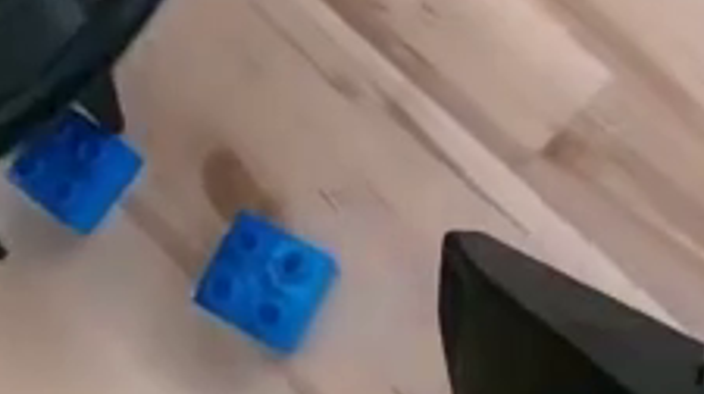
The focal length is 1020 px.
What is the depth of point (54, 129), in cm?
33.2
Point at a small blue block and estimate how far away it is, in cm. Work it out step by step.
Location: (264, 286)
Edges: (218, 255), (316, 310)
Size in pixels = √((316 - 218)² + (310 - 255)²) = 112 px
True size ≈ 3.3 cm
Depth = focal length × true size / size in pixels = 1020 × 3.3 / 112 = 30.1 cm
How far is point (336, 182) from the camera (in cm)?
32.5
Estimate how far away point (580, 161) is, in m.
0.308
